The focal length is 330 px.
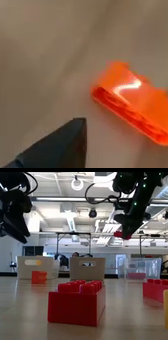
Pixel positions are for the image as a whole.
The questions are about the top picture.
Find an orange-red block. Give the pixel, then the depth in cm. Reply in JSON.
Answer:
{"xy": [142, 106], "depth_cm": 20.5}

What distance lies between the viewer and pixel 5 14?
23.7 centimetres

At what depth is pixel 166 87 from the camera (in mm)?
243

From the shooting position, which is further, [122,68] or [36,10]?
[36,10]

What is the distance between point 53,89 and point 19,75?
0.96 inches

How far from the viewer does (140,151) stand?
228 mm

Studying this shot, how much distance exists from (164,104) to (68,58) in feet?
0.246

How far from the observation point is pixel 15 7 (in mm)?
240

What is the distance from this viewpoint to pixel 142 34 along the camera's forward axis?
25.1 cm

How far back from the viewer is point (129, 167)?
225 mm

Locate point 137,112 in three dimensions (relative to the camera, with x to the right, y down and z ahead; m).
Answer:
(0.034, 0.017, 0.204)

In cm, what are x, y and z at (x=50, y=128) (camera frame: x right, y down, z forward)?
(-2.1, 2.9, 22.3)

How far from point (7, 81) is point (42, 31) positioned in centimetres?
4.3

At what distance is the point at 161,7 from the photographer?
0.851ft

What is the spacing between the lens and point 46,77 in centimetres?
23.1

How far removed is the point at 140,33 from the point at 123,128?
0.244ft
